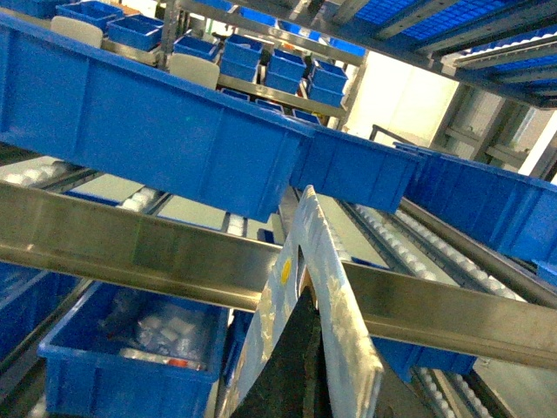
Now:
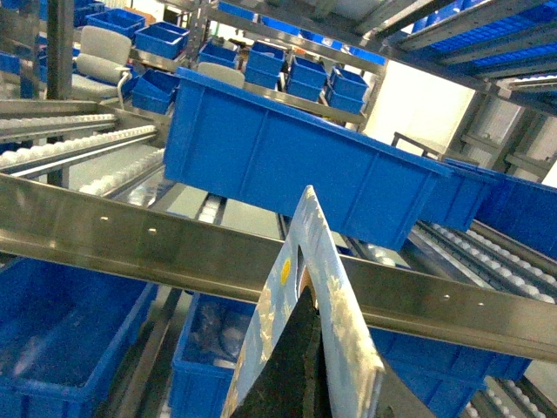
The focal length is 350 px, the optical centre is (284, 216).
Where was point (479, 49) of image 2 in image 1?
[404, 16]
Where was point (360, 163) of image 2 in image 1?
[199, 117]
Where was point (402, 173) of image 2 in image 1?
[250, 130]
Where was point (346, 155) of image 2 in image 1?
[181, 108]
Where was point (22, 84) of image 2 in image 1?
out of view
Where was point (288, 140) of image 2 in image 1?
[113, 90]
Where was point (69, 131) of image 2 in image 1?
out of view
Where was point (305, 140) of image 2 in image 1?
[132, 90]
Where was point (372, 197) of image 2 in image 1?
[219, 157]
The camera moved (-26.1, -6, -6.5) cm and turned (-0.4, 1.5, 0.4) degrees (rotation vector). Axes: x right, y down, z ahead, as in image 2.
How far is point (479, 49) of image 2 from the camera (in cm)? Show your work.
In image 1: (404, 16)
Lens distortion: small
Without the rotation = (404, 16) rotated by (0.4, -1.5, -0.4) degrees = (393, 14)
Disparity in x = 393 - 479 = -86 px
Pixels from centre = 393 - 284 = 109 px
Depth = (focal length × move right - pixels from centre × move ahead) / disparity = (350 × (-26.1) - 109 × (-6.5)) / (-86) = (-9135 - (-708.5)) / (-86) = -8426.5 / (-86) = 98.0 cm
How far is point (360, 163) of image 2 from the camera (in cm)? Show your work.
In image 1: (199, 117)
Lens distortion: small
Without the rotation = (199, 117) rotated by (0.4, -1.5, -0.4) degrees = (188, 114)
Disparity in x = 188 - 360 = -172 px
Pixels from centre = 188 - 284 = -96 px
Depth = (focal length × move right - pixels from centre × move ahead) / disparity = (350 × (-26.1) - (-96) × (-6.5)) / (-172) = (-9135 - 624) / (-172) = -9759 / (-172) = 56.7 cm
